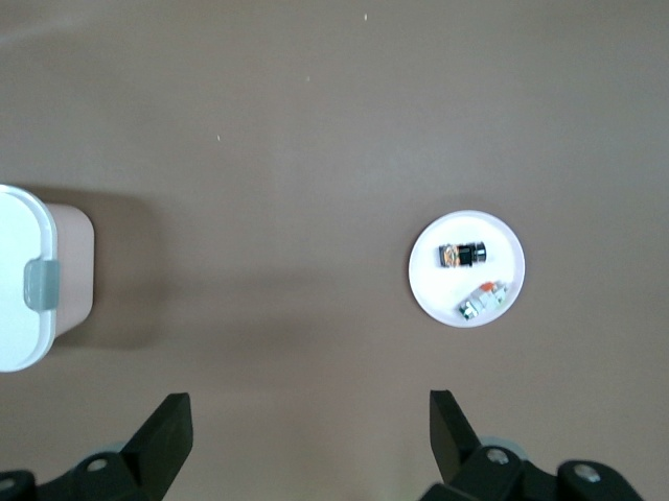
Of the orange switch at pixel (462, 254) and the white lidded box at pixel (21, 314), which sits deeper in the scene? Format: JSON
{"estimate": "orange switch"}
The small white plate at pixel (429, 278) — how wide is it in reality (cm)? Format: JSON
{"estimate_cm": 18.7}
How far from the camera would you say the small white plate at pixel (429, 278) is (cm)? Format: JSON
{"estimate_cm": 65.0}
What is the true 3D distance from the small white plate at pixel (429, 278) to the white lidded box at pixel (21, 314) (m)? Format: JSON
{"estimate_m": 0.565}
